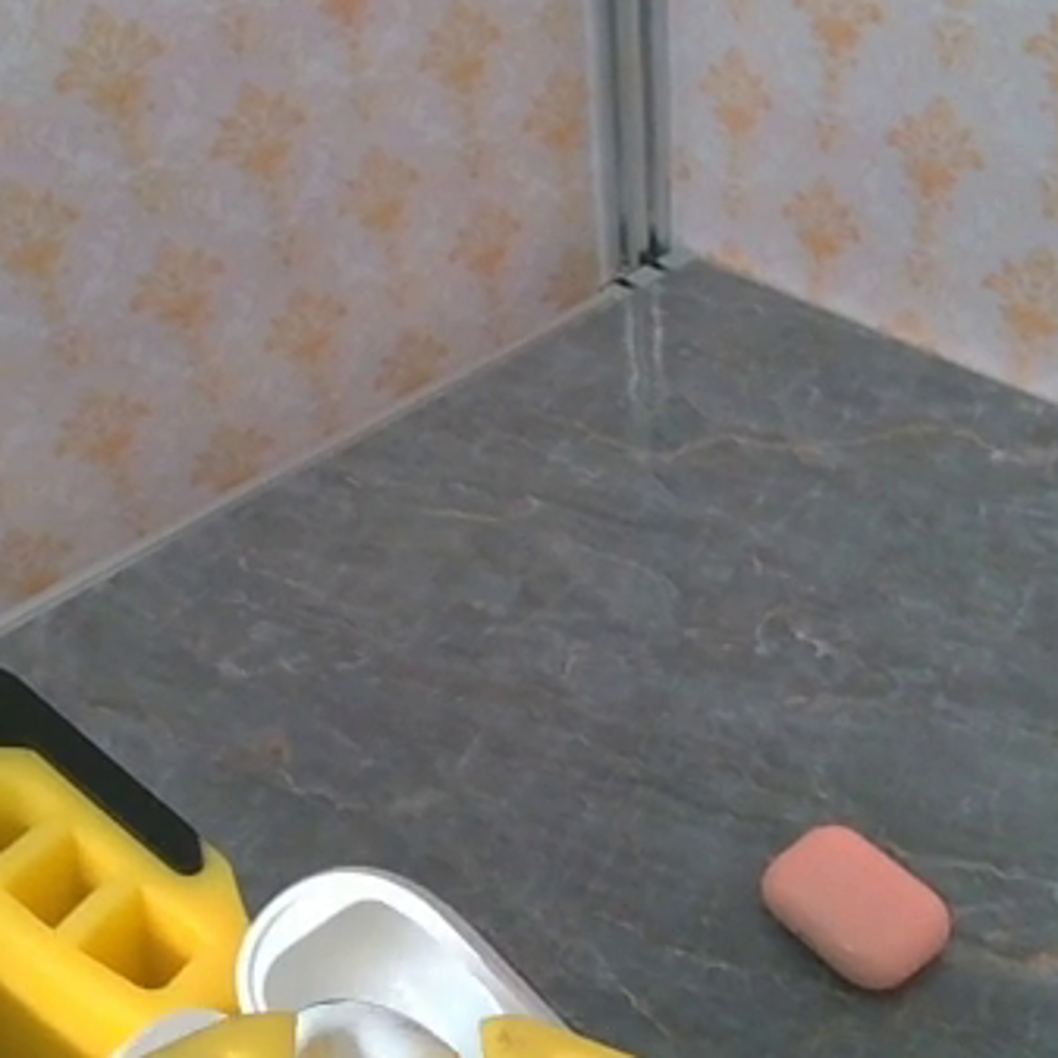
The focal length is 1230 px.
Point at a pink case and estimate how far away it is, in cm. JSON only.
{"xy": [855, 905], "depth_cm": 42.3}
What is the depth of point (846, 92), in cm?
68.3
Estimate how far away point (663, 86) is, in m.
0.793
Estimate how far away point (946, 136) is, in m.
0.643
